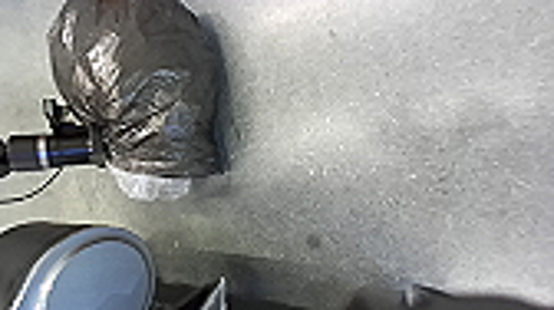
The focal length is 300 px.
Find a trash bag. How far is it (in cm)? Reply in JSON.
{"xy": [133, 57], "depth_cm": 41.7}
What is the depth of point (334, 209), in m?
0.44
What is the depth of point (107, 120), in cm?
44.9
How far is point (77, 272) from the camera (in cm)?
31.4
